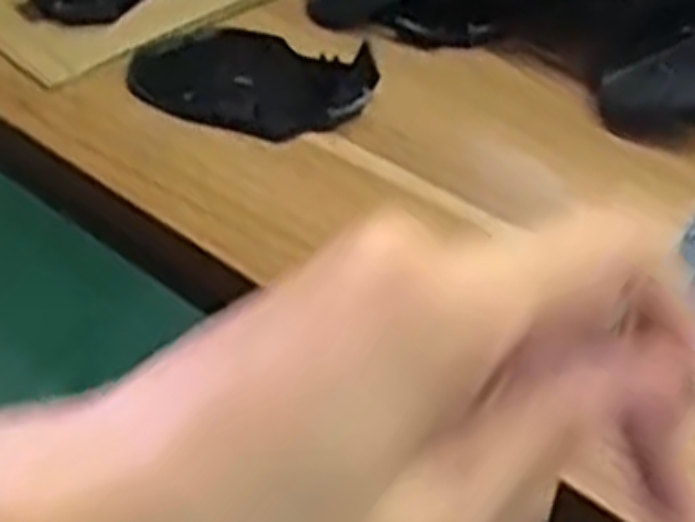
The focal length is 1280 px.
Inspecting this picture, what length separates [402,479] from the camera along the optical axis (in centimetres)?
24.9

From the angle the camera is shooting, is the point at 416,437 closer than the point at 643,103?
Yes

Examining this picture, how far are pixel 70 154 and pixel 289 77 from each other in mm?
112

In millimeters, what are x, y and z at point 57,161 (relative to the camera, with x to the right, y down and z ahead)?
(-124, -42, 542)

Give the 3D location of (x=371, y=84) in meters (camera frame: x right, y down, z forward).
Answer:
(0.011, -0.082, 0.592)

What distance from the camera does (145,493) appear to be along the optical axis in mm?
247

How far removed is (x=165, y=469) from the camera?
0.810ft

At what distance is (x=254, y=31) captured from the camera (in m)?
0.633

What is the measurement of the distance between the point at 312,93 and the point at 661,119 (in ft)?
0.512

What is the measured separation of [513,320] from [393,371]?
0.083ft

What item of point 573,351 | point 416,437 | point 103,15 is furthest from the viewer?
point 103,15

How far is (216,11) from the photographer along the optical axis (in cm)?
64.8

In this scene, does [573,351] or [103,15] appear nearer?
[573,351]

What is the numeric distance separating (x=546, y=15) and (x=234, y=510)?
420 mm

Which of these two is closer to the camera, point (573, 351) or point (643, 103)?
point (573, 351)

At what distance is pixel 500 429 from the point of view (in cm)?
26.0

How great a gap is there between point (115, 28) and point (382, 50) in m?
0.137

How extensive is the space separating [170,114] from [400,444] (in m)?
0.363

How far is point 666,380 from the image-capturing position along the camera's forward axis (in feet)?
0.907

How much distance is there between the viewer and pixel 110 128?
57.4 centimetres

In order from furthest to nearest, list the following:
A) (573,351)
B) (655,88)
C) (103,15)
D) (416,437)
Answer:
(103,15) → (655,88) → (573,351) → (416,437)

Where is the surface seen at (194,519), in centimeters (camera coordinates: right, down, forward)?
(-2.9, 4.9, 24.6)

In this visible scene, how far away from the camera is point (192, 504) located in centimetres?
24.6
